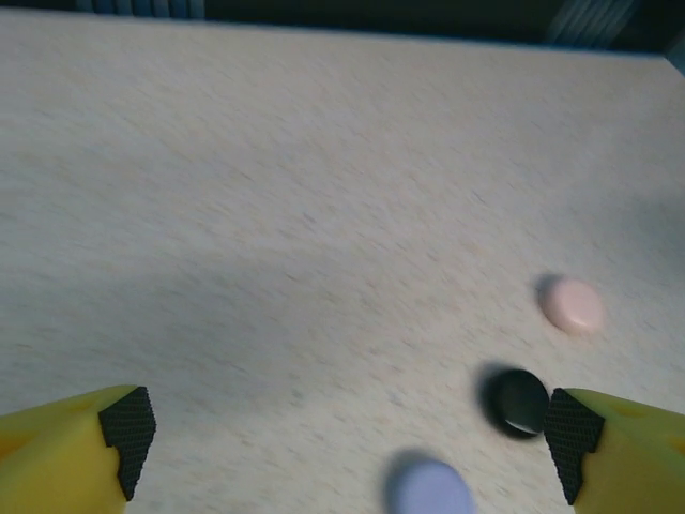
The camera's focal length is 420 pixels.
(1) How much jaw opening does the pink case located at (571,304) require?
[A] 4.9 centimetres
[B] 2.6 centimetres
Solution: [A]
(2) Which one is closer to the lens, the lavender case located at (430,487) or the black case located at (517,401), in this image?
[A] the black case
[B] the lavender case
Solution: [B]
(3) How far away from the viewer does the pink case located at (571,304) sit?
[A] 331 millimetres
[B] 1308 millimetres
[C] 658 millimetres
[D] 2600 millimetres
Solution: [A]
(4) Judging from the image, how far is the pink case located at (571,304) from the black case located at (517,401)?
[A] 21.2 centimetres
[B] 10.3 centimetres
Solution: [B]
